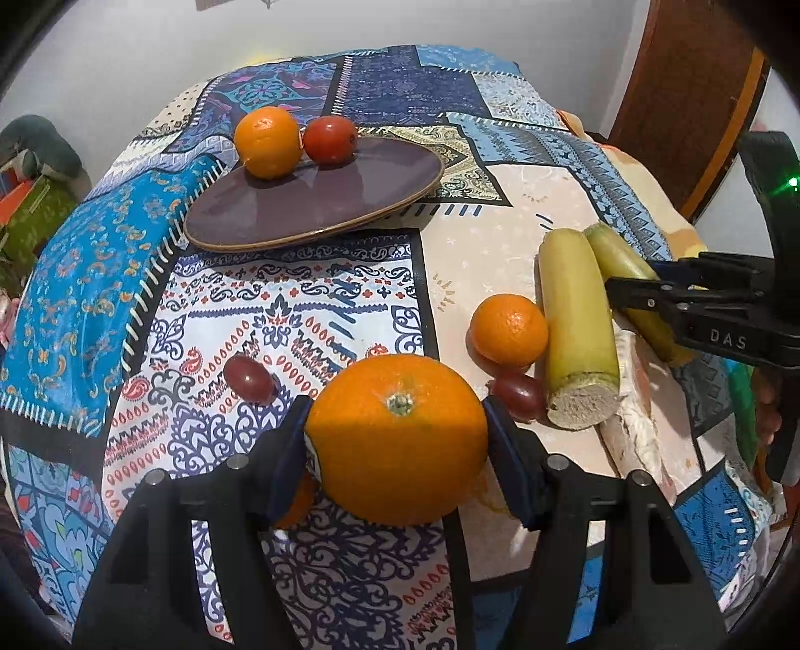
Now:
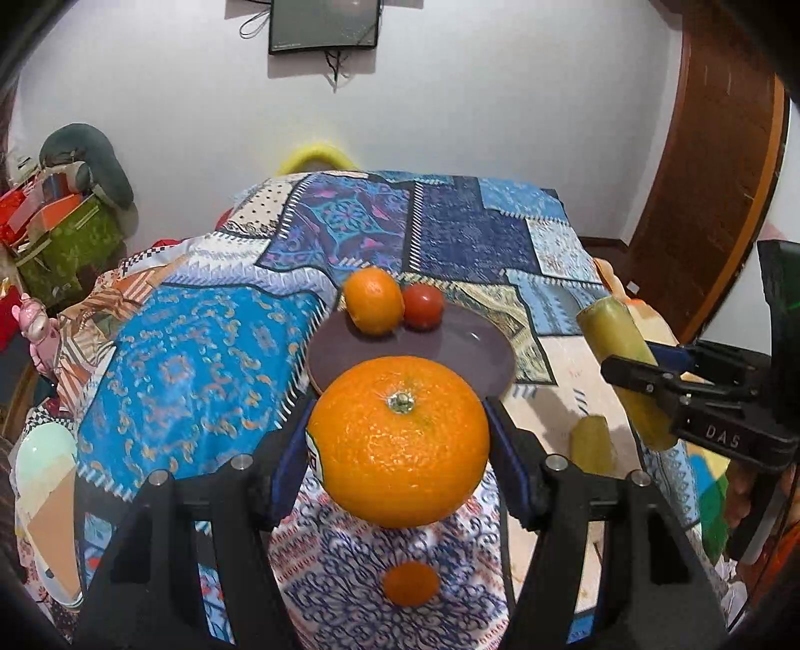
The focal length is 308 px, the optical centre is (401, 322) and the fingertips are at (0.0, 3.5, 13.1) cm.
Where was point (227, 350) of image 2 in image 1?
[115, 228]
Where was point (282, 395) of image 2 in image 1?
[154, 252]
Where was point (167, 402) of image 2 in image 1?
[59, 297]
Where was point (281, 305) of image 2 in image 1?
[179, 177]
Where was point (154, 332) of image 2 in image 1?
[62, 242]
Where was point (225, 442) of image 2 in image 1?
[103, 322]
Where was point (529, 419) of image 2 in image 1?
[473, 236]
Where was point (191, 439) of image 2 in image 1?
[75, 329]
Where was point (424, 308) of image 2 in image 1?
[329, 137]
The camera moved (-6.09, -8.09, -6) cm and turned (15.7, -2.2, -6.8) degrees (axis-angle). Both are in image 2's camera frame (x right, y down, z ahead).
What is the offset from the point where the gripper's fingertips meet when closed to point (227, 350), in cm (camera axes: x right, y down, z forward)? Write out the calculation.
Match in image 1: (115, 228)
Lens distortion: too large to triangulate
Depth by eye ≈ 24.5 cm
Right of the camera ≈ -15.7 cm
Down from the camera ≈ 2.5 cm
Offset = (right, down, depth) - fingertips = (-15.7, 2.5, 24.5) - (0.0, 3.5, 13.1) = (-15.7, -1.0, 11.4) cm
Between the fingers? no
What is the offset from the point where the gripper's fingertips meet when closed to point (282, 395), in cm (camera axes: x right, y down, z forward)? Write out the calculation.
Match in image 1: (154, 252)
Lens distortion: too large to triangulate
Depth by eye ≈ 23.1 cm
Right of the camera ≈ -9.7 cm
Down from the camera ≈ 5.9 cm
Offset = (right, down, depth) - fingertips = (-9.7, 5.9, 23.1) - (0.0, 3.5, 13.1) = (-9.7, 2.4, 10.0) cm
Between the fingers? no
